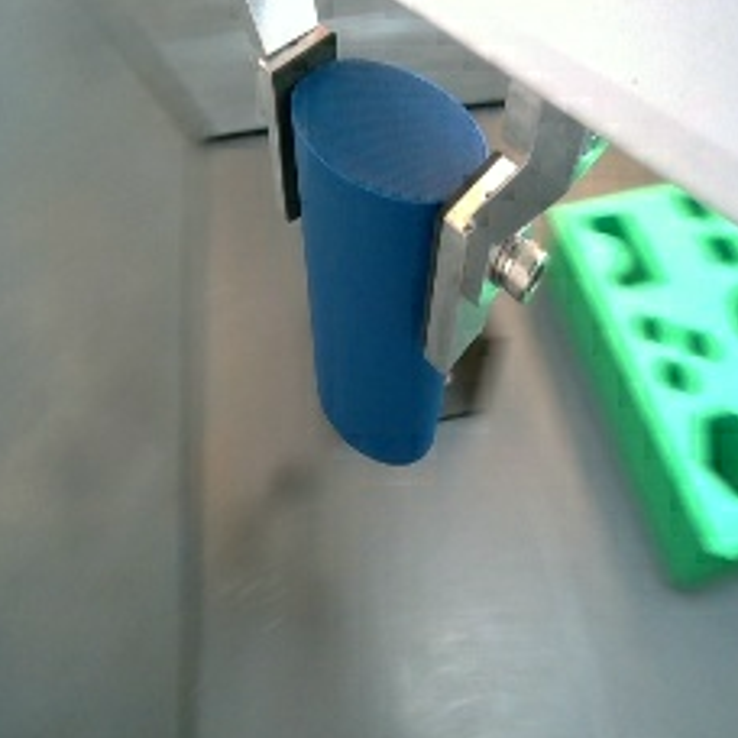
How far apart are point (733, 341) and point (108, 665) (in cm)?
44.5

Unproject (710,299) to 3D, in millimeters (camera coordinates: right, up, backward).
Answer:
(260, 40, -391)

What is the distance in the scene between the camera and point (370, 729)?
30.8 centimetres

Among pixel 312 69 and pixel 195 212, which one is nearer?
pixel 312 69

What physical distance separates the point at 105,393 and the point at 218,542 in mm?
110

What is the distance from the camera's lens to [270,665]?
32.2cm

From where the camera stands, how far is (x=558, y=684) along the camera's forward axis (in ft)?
1.05

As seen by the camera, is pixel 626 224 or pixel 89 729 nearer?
pixel 89 729

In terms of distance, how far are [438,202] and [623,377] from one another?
12.22 inches

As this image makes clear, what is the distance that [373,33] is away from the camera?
54.0 cm

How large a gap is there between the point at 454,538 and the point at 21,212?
1.163 ft

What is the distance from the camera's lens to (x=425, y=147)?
124mm

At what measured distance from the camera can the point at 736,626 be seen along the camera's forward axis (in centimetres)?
33.9

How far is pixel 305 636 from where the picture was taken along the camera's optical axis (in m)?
0.33

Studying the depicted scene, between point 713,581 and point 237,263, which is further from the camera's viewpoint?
point 237,263

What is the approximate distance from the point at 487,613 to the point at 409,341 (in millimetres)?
242

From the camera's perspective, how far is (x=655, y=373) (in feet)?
1.18

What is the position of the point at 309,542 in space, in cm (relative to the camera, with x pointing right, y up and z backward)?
(-4.2, -9.1, -35.6)

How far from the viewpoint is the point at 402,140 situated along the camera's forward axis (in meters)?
0.12

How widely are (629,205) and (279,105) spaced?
1.276ft

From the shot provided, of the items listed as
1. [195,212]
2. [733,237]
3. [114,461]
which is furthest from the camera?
[195,212]

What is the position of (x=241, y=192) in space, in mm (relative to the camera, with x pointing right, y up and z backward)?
(-130, 135, -505)

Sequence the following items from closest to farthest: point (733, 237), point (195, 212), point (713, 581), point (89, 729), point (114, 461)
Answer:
point (89, 729) → point (114, 461) → point (713, 581) → point (733, 237) → point (195, 212)
